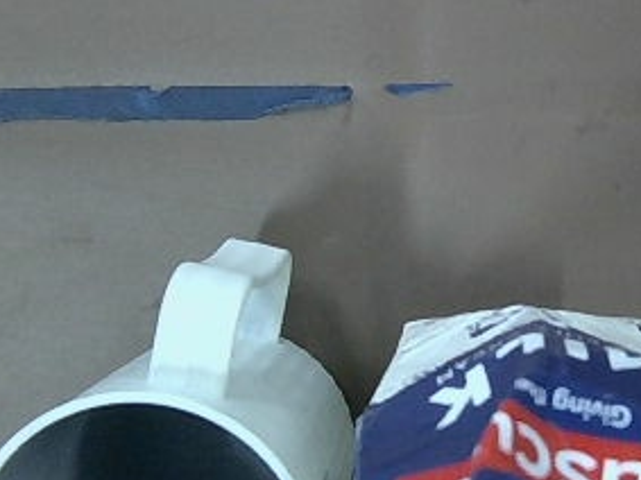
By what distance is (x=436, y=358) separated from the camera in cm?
20.9

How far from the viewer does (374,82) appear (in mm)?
308

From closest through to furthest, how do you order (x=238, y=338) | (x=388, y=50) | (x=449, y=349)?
(x=449, y=349), (x=238, y=338), (x=388, y=50)

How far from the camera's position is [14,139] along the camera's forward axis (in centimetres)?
32.4

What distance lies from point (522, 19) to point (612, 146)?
45 mm

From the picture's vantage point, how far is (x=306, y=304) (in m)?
0.320

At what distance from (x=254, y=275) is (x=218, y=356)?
0.033 metres

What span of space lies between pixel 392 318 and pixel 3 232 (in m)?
0.117

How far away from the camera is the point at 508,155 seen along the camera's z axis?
12.02 inches

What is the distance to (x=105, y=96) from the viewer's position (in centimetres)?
31.9

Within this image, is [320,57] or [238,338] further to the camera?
[320,57]

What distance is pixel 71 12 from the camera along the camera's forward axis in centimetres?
31.7

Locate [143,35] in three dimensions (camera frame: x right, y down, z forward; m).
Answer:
(-0.049, -0.058, 0.315)

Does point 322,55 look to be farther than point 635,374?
Yes

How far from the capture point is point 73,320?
12.97 inches

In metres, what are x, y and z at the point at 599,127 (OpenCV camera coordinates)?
(0.081, -0.033, 0.301)

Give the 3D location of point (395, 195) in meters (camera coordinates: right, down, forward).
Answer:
(0.022, -0.013, 0.311)

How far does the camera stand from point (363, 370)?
1.049ft

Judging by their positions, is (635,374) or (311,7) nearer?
(635,374)

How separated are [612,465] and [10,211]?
229 mm

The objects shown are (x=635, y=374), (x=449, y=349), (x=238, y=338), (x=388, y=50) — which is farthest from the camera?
(x=388, y=50)

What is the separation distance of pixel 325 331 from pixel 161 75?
0.087 metres

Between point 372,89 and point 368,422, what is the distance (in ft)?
0.470
